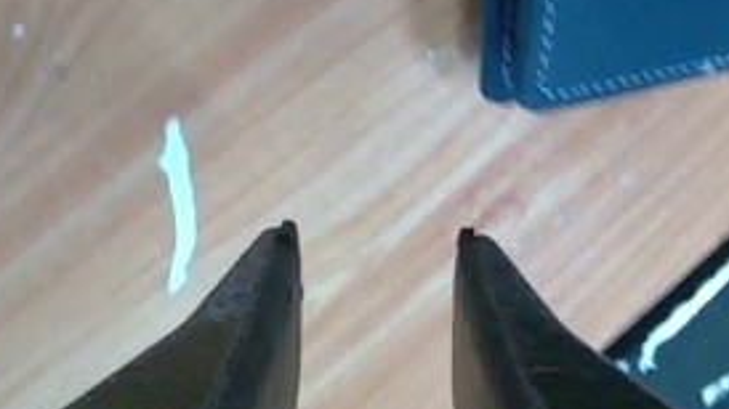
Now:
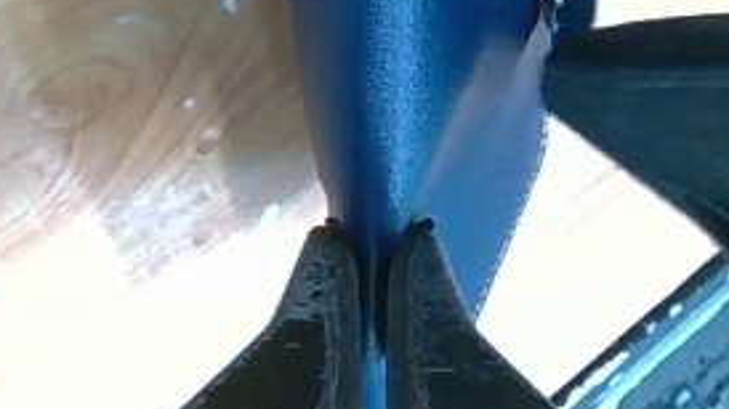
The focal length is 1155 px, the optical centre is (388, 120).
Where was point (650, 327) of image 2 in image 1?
out of view
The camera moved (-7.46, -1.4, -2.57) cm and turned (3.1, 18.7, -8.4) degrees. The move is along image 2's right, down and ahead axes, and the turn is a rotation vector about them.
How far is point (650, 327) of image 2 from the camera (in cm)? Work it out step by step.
Same point in image 1: out of view, so can't triangulate
Depth ≈ 32.4 cm
